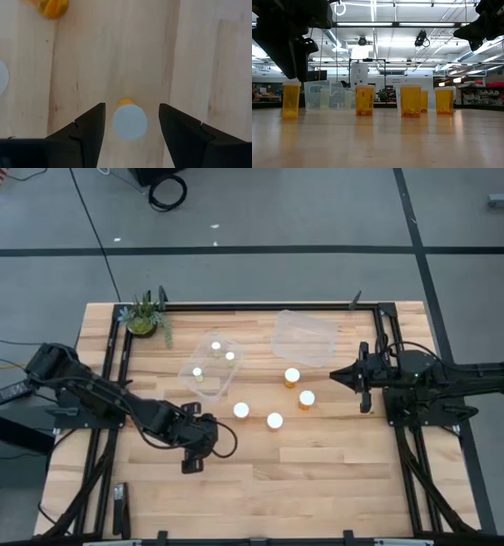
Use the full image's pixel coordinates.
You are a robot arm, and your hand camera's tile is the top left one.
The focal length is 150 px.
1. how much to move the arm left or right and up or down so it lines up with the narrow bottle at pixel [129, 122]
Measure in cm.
0.3 to the left, then 1.4 down
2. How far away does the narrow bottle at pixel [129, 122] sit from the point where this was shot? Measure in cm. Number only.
12.1
